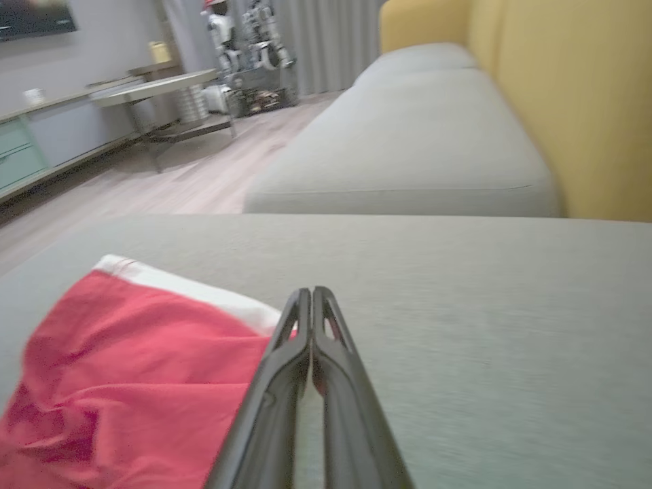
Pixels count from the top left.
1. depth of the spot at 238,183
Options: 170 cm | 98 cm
170 cm
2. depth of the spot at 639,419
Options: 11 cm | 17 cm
17 cm
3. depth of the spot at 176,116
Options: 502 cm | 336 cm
336 cm
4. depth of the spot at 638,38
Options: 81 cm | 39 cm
39 cm
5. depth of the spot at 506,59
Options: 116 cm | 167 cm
116 cm
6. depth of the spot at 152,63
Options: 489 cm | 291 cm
291 cm
